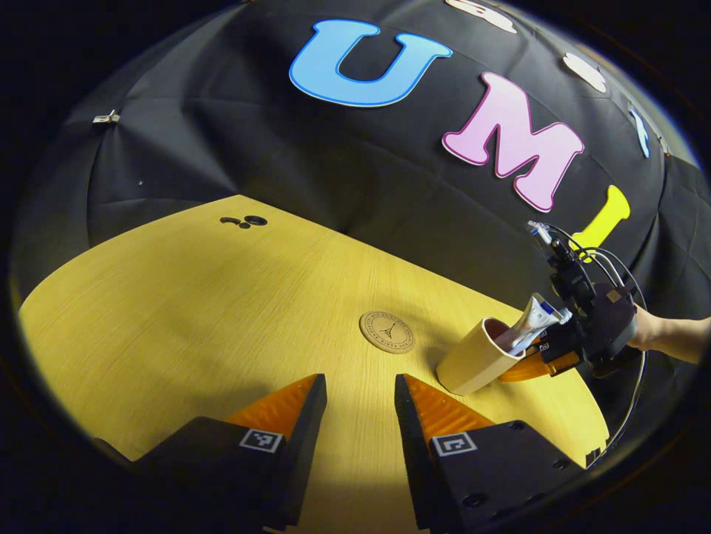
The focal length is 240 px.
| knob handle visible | no |
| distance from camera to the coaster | 32.5 centimetres |
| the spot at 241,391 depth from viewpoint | 16.5 centimetres |
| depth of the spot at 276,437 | 6.6 centimetres |
